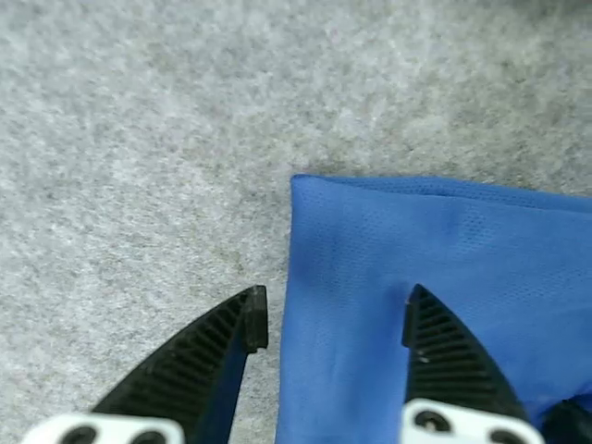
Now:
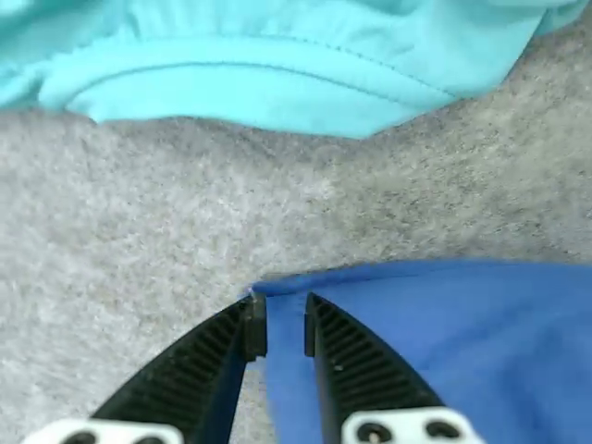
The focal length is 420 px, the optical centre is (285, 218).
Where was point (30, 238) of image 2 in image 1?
[125, 58]
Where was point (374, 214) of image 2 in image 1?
[576, 95]
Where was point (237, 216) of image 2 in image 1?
[407, 70]
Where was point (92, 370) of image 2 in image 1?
[159, 258]
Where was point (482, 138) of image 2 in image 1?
out of view
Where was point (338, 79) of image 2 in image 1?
out of view
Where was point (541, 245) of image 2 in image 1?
out of view
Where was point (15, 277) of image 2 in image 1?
[89, 113]
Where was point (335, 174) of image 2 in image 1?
[551, 29]
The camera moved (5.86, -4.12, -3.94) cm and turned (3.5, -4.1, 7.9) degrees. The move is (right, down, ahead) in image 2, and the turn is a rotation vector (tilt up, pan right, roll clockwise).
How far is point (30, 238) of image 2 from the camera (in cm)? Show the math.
In image 1: (125, 58)
Lens distortion: small
Corrected for the turn = (125, 58) rotated by (-3.5, 4.1, -7.9) degrees = (144, 111)
Disparity in y = 111 - 238 = -127 px
Pixels from centre = 111 - 218 = -107 px
Depth = (focal length × move down - pixels from centre × move ahead) / disparity = (420 × (-4.12) - (-107) × (-3.94)) / (-127) = (-1730.4 - 421.58) / (-127) = -2151.98 / (-127) = 16.9 cm
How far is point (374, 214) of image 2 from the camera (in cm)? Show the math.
In image 1: (576, 95)
Lens distortion: small
Corrected for the turn = (576, 95) rotated by (-3.5, 4.1, -7.9) degrees = (597, 75)
Disparity in x = 597 - 374 = 223 px
Pixels from centre = 597 - 285 = 312 px
Depth = (focal length × move right - pixels from centre × move ahead) / disparity = (420 × 5.86 - 312 × (-3.94)) / 223 = (2461.2 - (-1229.28)) / 223 = 3690.48 / 223 = 16.5 cm
